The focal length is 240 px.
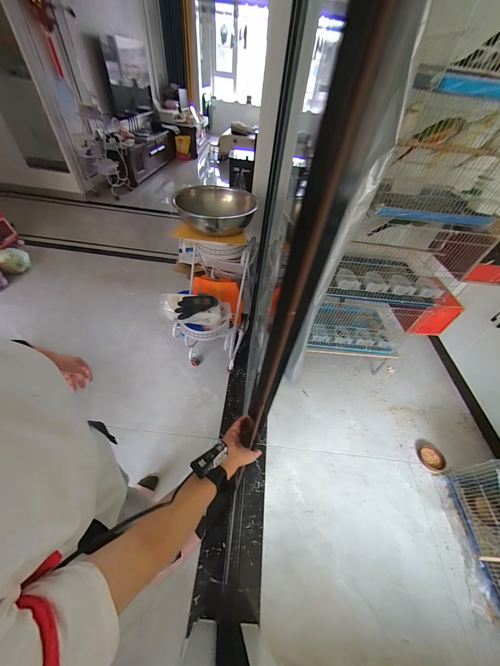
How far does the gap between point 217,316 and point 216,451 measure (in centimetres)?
75.9

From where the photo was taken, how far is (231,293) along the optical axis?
1.306 m

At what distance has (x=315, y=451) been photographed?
1311mm

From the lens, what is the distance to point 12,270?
193.0cm

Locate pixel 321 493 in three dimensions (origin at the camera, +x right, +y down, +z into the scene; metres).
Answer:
(0.356, 0.805, 1.178)

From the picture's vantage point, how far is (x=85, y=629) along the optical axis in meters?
0.187

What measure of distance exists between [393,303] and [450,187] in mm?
559

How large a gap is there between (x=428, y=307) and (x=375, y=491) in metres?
0.999

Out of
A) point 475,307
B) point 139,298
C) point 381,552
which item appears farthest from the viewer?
point 139,298

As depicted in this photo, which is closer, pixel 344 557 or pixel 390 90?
pixel 390 90

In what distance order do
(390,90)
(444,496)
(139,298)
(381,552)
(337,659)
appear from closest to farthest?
(390,90) < (337,659) < (381,552) < (444,496) < (139,298)

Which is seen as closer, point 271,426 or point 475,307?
point 271,426

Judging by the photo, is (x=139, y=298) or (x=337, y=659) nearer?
(x=337, y=659)

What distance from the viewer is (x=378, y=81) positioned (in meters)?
0.536

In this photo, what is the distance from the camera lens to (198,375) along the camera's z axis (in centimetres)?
156.5

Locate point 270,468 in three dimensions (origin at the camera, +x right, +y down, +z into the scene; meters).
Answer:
(0.106, 0.714, 1.238)

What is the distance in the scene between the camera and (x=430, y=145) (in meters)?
0.849

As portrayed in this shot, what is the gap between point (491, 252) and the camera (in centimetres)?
101.5

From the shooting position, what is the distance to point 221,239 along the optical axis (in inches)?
39.16

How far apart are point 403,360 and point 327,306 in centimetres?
99.1

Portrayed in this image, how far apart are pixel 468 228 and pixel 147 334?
1.865m

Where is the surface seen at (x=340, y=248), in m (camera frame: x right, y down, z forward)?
(0.330, -0.310, 0.862)

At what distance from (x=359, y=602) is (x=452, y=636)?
0.339 m
